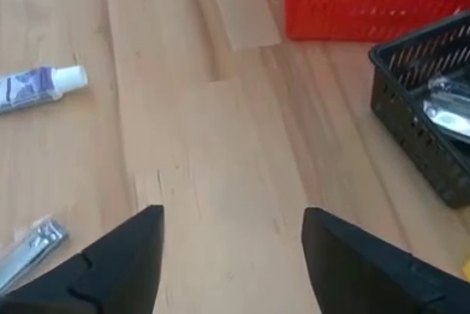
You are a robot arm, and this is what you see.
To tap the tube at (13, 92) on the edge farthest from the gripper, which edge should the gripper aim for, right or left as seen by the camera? left
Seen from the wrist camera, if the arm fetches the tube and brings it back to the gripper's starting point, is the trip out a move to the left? yes
